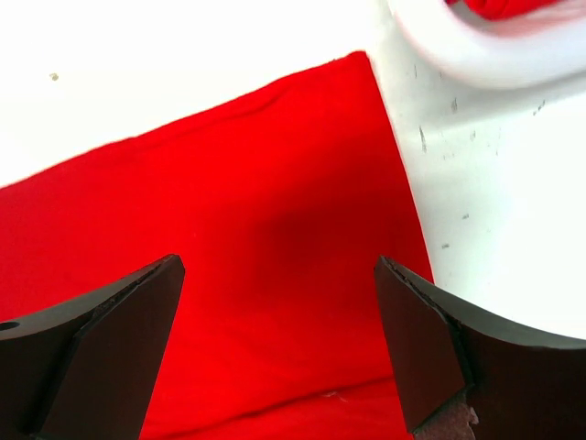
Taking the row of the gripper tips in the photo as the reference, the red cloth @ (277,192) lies above it.
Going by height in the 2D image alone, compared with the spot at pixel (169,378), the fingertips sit higher.
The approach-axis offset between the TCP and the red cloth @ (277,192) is 7.8 centimetres.
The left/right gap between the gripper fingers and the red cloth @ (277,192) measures 0.4 centimetres to the left.
